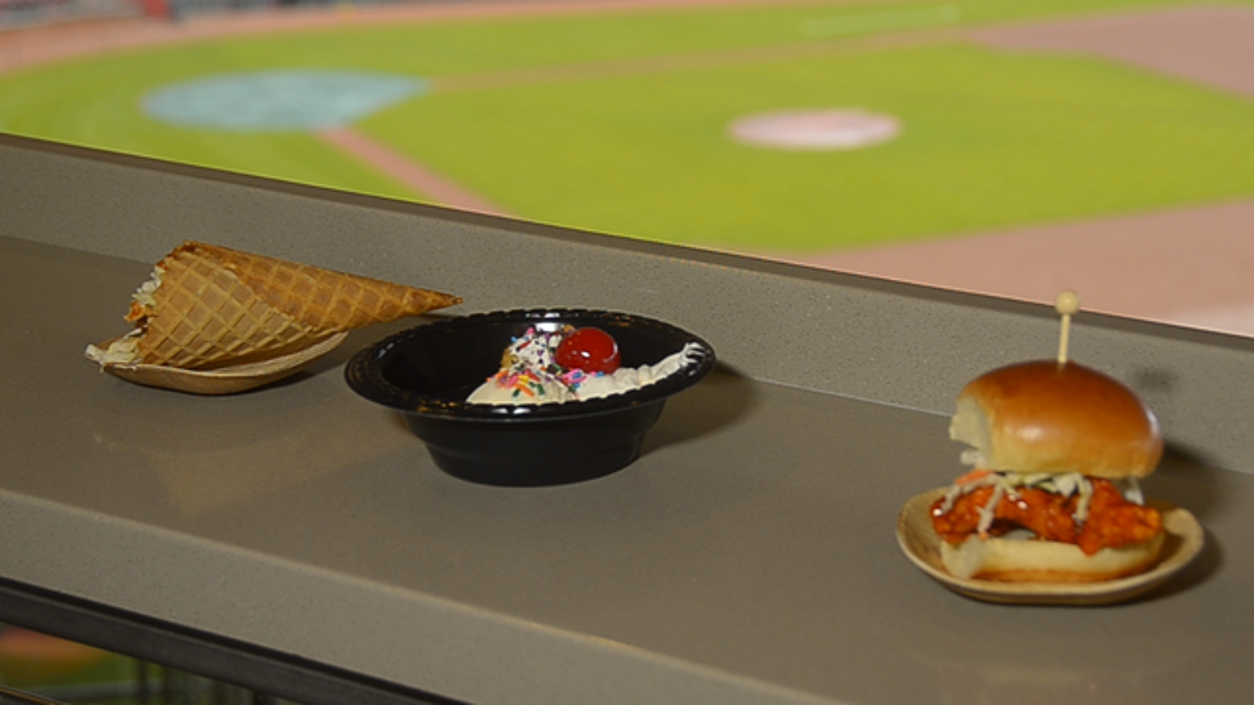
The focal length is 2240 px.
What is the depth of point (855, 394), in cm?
114.7
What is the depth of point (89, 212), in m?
1.391
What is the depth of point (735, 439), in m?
1.087
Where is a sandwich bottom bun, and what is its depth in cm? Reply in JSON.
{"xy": [1045, 561], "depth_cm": 90.1}
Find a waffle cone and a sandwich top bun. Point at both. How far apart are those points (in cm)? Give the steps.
Waffle cone: pixel (249, 310), depth ≈ 109.8 cm
Sandwich top bun: pixel (1057, 422), depth ≈ 90.0 cm
Gap across the image ≈ 36.1 cm
Depth gap = 109.8 − 90.0 = 19.8 cm
Distance = √(gap across the image² + depth gap²) = √(36.1² + 19.8²) = 41.2 cm
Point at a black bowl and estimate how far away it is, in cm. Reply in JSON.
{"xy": [522, 431], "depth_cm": 100.2}
